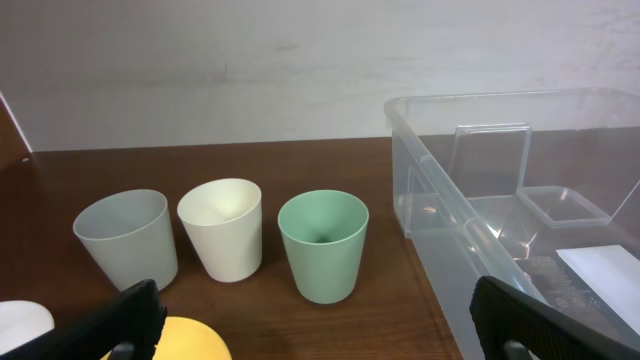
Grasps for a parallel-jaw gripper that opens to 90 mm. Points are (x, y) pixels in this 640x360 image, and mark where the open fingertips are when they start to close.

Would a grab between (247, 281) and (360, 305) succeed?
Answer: No

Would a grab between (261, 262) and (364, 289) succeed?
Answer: No

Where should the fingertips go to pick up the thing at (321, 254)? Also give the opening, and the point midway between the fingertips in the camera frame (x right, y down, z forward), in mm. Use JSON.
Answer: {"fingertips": [[274, 242], [375, 238]], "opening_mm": 90, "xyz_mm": [3, 53, 291]}

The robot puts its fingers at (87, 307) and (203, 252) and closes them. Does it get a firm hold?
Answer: No

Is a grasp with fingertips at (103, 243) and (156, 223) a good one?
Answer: No

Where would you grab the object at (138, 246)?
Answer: [[77, 258], [180, 217]]

